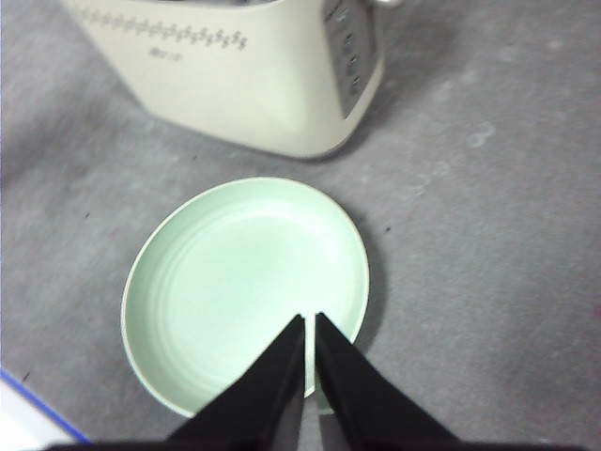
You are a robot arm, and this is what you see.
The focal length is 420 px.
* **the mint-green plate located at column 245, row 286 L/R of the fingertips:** left
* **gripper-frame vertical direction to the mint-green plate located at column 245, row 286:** down
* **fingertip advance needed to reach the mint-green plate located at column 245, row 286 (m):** 0.206
